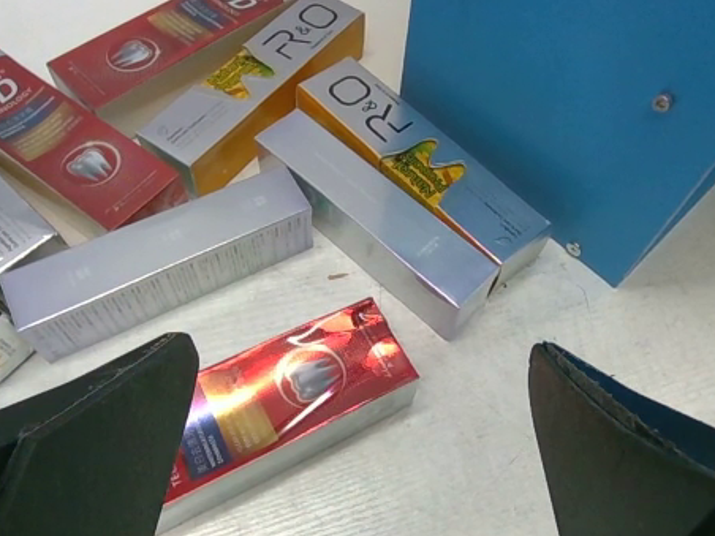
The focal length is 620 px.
gripper needs to line up with the silver toothpaste box located at [97, 290]. which way should it move sideways, left or right?

left

Which direction, right or left, takes the gripper farther from the red-and-silver box located at [125, 73]?

right

Is the gripper located right or left of the red box located at [21, 120] in the camera view?

right

vertically in the picture, does the red box located at [21, 120] go down or up to reach the silver toothpaste box located at [97, 290]?

down

